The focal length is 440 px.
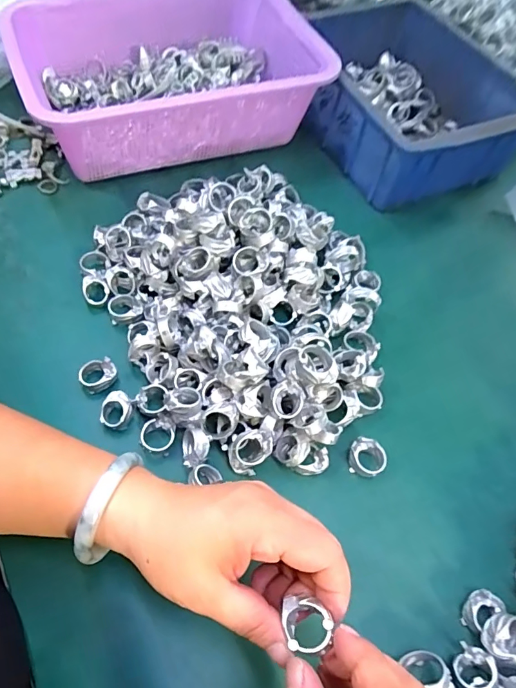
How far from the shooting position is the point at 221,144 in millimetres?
526

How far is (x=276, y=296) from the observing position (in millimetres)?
400

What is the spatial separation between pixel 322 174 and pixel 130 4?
281mm

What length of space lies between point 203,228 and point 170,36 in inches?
13.85

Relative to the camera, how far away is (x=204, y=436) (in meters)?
0.306

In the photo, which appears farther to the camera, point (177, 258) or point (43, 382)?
point (177, 258)

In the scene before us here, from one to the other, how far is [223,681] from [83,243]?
1.256 ft

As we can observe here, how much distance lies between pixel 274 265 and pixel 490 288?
0.716 ft

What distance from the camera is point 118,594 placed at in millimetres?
237

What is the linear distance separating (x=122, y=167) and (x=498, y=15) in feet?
1.404

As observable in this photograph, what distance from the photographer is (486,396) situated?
40.2cm

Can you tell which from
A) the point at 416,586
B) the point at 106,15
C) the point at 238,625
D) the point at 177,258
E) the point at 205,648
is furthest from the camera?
the point at 106,15

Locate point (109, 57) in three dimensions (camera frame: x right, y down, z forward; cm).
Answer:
(-18.6, -32.6, 59.2)

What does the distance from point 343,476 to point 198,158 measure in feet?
1.225

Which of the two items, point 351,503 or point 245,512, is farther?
point 351,503

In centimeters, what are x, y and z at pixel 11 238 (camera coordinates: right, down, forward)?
(-23.9, -9.6, 42.3)

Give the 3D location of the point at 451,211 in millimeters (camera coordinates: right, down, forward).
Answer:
(192, -124, 543)

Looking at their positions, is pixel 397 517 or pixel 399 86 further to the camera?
pixel 399 86

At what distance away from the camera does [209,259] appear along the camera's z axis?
15.13 inches

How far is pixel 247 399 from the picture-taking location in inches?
12.17

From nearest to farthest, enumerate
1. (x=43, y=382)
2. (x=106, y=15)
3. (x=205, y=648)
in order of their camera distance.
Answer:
(x=205, y=648), (x=43, y=382), (x=106, y=15)

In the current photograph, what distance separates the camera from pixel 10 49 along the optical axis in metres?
0.531

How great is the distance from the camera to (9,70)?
0.543 m
